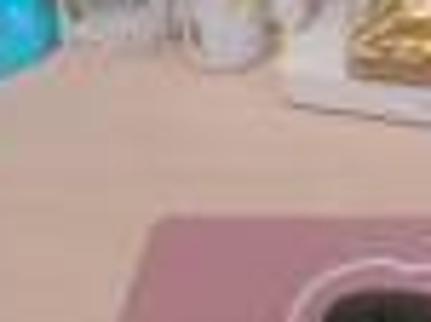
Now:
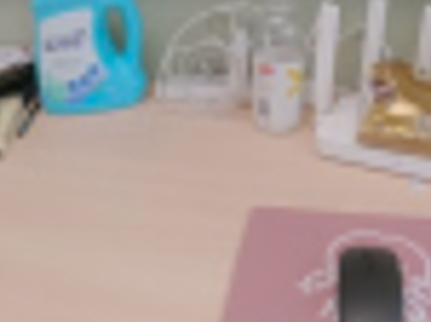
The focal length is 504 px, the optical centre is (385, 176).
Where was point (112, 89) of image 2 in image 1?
[4, 43]
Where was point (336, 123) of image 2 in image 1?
[312, 44]
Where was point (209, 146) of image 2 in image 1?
[116, 108]
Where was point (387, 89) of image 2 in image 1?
out of view
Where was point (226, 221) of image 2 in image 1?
[112, 251]
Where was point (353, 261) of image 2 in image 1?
out of view
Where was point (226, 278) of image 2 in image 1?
out of view
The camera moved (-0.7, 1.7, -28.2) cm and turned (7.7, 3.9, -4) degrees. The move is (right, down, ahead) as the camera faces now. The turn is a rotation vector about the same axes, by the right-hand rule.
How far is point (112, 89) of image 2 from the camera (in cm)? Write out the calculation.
Match in image 1: (4, 43)
Lens distortion: too large to triangulate
Depth by eye: about 66.6 cm
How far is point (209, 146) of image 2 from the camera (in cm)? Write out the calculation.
Match in image 1: (116, 108)
Lens distortion: too large to triangulate
Depth by eye: about 63.3 cm
